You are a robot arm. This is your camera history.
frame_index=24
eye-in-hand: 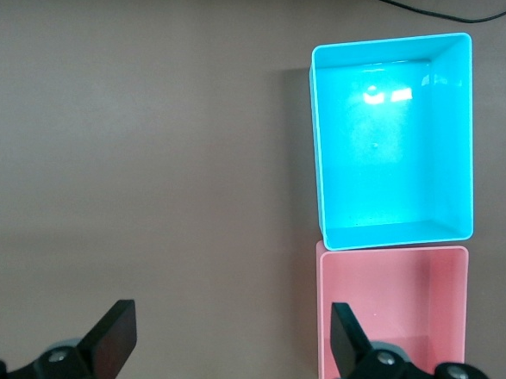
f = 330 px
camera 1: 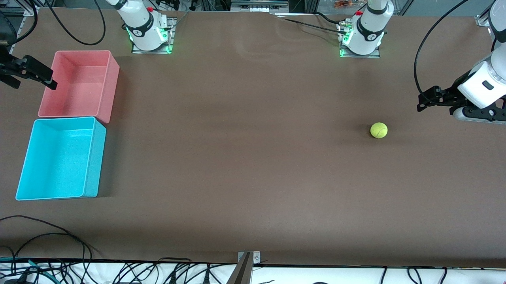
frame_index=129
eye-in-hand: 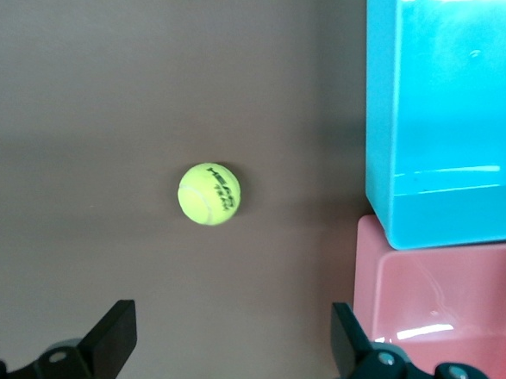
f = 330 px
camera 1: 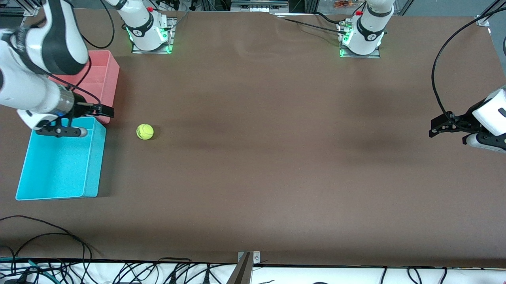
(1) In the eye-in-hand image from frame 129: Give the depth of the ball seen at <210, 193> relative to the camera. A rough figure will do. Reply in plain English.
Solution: I'd estimate 33 cm.
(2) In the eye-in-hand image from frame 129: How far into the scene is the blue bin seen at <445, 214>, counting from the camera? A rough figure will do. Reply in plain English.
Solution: Somewhere near 35 cm.
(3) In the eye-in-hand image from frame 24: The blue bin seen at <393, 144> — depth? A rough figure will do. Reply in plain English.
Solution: That's 61 cm.
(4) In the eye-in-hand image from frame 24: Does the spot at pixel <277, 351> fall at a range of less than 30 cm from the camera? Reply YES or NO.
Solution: NO
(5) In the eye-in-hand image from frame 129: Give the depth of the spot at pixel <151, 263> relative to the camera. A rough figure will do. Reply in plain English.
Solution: 43 cm.
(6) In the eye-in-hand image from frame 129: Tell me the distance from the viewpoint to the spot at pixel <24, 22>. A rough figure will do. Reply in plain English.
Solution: The spot at pixel <24, 22> sits about 34 cm away.
